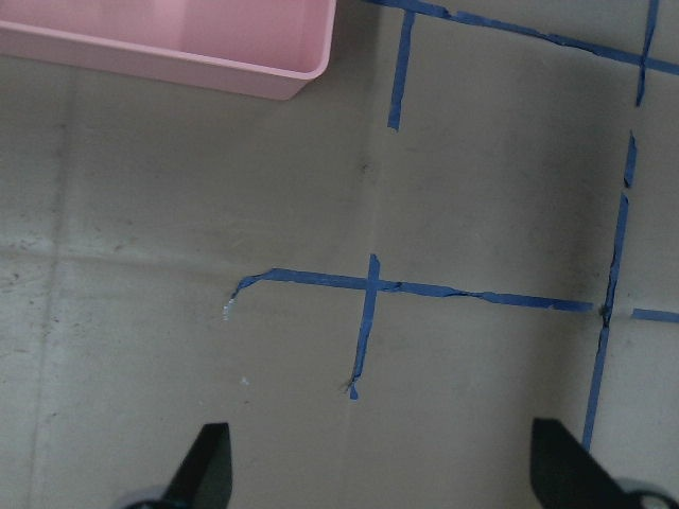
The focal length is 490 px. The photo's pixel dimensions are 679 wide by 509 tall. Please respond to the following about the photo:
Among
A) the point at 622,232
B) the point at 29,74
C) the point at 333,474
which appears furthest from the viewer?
the point at 622,232

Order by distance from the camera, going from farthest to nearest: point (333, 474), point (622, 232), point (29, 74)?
point (622, 232)
point (333, 474)
point (29, 74)

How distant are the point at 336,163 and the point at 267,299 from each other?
0.419ft

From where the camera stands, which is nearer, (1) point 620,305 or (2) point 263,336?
(2) point 263,336

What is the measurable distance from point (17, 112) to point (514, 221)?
41.4 cm

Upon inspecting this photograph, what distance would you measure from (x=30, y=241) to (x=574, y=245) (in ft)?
1.526

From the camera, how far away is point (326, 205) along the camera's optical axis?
0.416 meters

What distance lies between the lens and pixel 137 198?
38.6 centimetres

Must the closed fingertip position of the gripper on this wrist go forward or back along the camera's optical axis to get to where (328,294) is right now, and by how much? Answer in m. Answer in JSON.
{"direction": "forward", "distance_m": 0.262}

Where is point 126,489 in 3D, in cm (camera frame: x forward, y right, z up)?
(40.2, -17.6, -19.2)

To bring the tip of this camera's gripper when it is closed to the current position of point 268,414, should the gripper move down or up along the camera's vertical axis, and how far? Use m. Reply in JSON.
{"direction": "down", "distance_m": 0.078}

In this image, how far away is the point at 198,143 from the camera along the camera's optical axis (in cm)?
39.2

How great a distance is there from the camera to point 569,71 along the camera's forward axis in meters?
0.450

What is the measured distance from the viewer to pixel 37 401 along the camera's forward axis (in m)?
0.384

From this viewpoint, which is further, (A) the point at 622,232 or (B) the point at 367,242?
(A) the point at 622,232

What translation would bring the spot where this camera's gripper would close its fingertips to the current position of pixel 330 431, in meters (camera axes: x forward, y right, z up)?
(0.272, -0.022, -0.097)

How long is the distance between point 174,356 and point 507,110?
0.357m

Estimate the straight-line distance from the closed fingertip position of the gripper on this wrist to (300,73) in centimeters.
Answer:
22.2

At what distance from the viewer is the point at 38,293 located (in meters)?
0.378

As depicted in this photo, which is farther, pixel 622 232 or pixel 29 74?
pixel 622 232

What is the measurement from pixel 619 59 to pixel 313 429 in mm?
439

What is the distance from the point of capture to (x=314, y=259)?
0.417m

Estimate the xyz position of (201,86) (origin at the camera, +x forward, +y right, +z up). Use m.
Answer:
(0.382, -0.109, 0.130)

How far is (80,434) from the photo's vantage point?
0.392 meters

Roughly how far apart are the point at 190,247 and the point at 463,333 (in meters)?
0.250

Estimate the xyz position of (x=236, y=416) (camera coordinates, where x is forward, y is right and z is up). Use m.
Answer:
(0.415, -0.089, -0.136)

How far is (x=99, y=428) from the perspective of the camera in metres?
0.394
